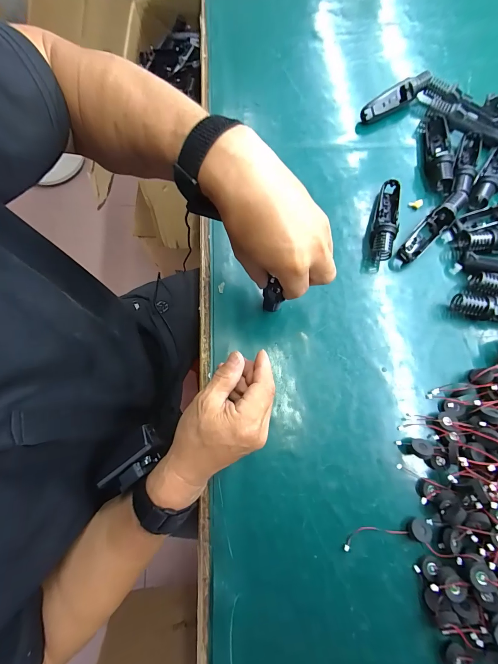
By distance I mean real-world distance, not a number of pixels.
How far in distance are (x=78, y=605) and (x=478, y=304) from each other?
51.1cm

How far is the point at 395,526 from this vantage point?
0.31 m

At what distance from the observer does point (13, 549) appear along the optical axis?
20.6cm

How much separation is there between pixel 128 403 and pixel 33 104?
11.10 inches

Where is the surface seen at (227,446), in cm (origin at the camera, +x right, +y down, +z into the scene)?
(-1.9, 10.2, 26.2)

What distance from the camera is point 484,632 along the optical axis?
27.0 centimetres

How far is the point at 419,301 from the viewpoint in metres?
0.38

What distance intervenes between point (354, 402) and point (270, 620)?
0.768 ft

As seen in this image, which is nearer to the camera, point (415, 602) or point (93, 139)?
point (93, 139)

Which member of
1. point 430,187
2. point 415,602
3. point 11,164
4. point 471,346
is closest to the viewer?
point 11,164

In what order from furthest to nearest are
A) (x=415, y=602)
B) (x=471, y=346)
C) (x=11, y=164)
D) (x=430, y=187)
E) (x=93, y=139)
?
(x=430, y=187)
(x=471, y=346)
(x=415, y=602)
(x=93, y=139)
(x=11, y=164)

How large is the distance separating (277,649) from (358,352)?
1.022 feet

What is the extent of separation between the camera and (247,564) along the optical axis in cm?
30.2

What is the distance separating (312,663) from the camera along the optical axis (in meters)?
0.28

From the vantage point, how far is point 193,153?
8.74 inches

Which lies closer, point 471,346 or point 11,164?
point 11,164

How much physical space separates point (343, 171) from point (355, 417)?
0.35 metres

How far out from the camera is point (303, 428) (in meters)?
0.34

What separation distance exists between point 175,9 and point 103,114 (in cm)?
82.7

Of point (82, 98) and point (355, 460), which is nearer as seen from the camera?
point (82, 98)

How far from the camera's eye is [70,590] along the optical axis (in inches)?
10.31

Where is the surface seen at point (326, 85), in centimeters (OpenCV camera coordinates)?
(12.7, -40.3, 48.0)

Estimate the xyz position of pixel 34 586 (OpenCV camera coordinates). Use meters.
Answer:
(-0.172, 0.203, 0.235)
